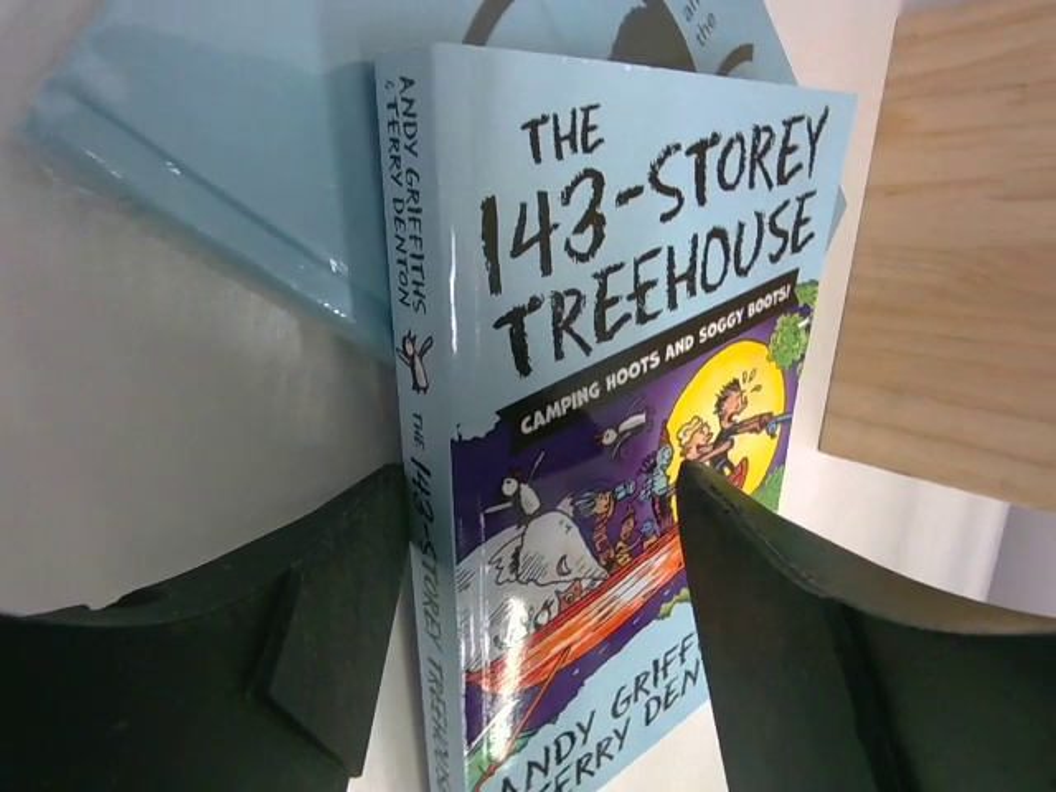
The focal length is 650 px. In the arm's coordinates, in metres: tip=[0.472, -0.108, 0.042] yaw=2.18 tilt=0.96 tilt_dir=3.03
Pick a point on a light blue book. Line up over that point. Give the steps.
Light blue book: pixel (611, 230)
Spot straight below the gripper: (540, 480)
Gap right in the image: about 0.007 m
Gap up in the image: about 0.055 m
Image right, in the arm's axes = (cos(yaw), sin(yaw)) = (cos(2.18), sin(2.18)) = (-0.572, 0.820)
Image up, in the arm's axes = (-sin(yaw), cos(yaw)) = (-0.820, -0.572)
Move = gap right * image right + gap up * image up = 0.007 * (-0.572, 0.820) + 0.055 * (-0.820, -0.572) = (-0.049, -0.026) m
Target = tip + move = (0.472, -0.108) + (-0.049, -0.026) = (0.423, -0.134) m
Distance to move = sqrt((-0.049)^2 + (-0.026)^2) = 0.055 m
Lined up to begin with (within 0.02 m)? 0.055 >= 0.02, so no
